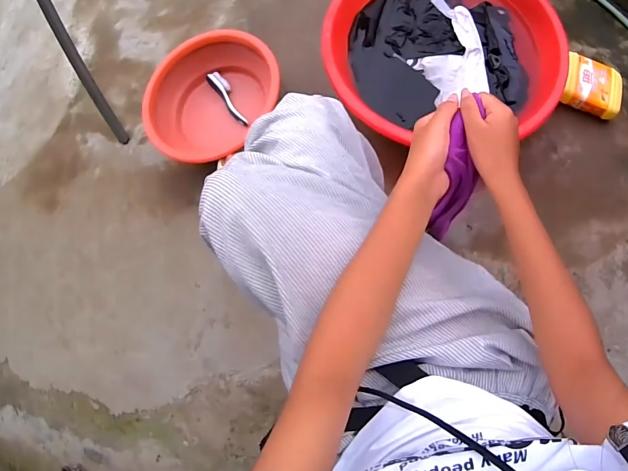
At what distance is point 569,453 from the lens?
0.21m

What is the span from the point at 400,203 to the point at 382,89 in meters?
0.63

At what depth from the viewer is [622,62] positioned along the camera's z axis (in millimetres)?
885

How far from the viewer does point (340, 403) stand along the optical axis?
13.87 inches

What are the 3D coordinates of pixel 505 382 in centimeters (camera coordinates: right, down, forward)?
(20.8, 17.3, 41.5)

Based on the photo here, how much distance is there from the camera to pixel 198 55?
3.287 ft

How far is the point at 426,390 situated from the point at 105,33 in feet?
4.85

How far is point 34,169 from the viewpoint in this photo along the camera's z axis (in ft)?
3.99

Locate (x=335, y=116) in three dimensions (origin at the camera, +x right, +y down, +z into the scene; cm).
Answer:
(2.8, -16.1, 55.4)

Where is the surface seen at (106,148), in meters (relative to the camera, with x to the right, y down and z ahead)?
(-0.635, -0.239, 1.141)

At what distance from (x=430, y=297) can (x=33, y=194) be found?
4.358ft

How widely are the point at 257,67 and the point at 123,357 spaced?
2.901 ft

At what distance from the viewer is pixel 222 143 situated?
981 millimetres

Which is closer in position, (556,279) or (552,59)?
(556,279)

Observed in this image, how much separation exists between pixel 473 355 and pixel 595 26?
110.6 centimetres

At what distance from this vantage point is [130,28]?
4.009 feet

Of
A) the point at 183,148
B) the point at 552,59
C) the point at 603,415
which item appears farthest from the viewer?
the point at 183,148

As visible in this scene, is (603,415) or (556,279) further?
(556,279)

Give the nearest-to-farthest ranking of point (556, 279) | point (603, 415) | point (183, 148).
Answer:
point (603, 415) → point (556, 279) → point (183, 148)

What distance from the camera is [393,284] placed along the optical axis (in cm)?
39.3

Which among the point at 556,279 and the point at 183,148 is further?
the point at 183,148

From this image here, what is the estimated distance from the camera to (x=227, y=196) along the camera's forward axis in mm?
413

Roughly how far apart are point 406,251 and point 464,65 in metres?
0.70
